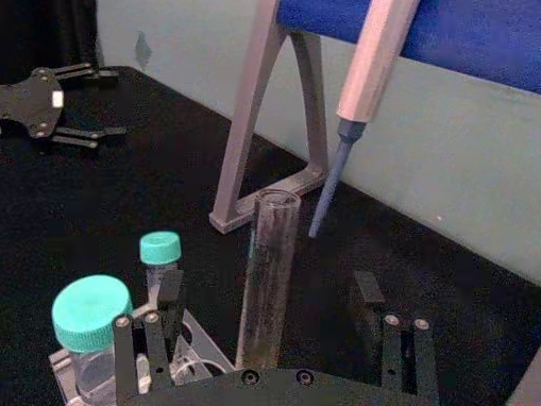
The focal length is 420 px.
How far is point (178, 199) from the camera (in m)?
0.469
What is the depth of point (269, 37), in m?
0.355
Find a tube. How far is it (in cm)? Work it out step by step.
Position in the image: (268, 273)
Edge pixels: (246, 278), (288, 284)
Apparent span = √((288 - 246)² + (284 - 278)²) = 42 px
Real span ≈ 1.7 cm
Distance from the camera = focal length × real span / apparent span = 420 × 1.7 / 42 = 17.0 cm
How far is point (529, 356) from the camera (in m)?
0.308
